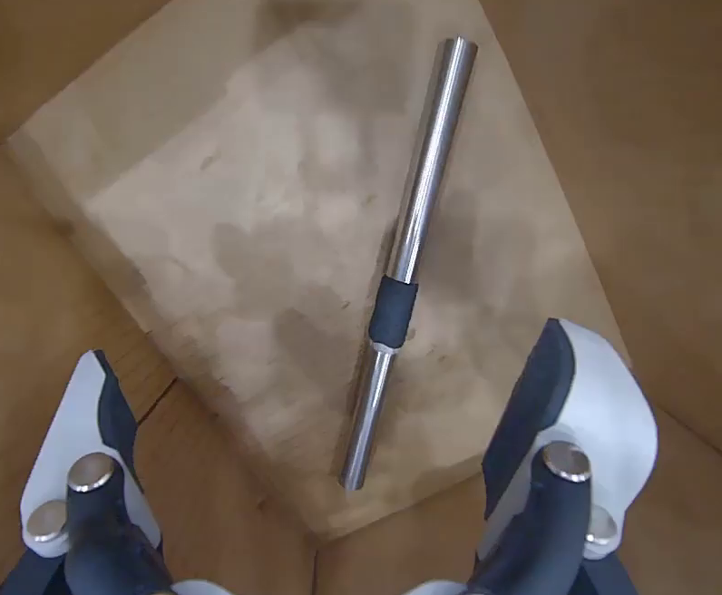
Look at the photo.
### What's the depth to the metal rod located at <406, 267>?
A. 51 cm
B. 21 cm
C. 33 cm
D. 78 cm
B. 21 cm

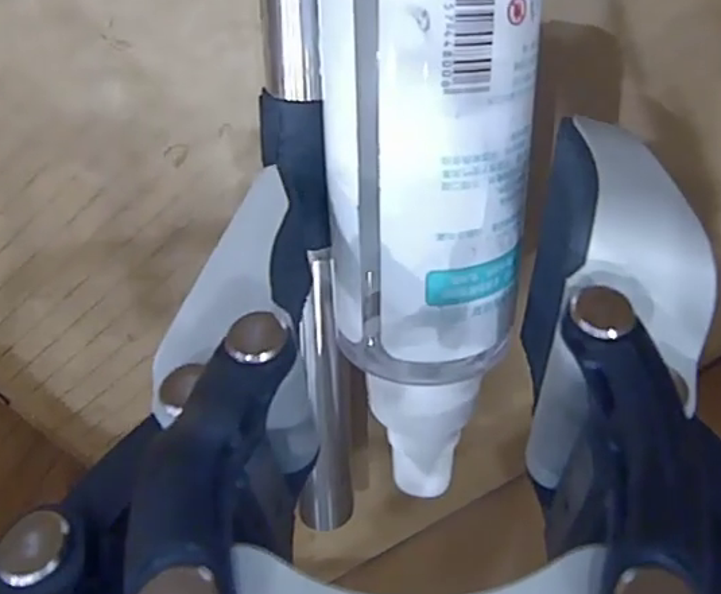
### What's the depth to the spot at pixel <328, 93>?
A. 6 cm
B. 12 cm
B. 12 cm

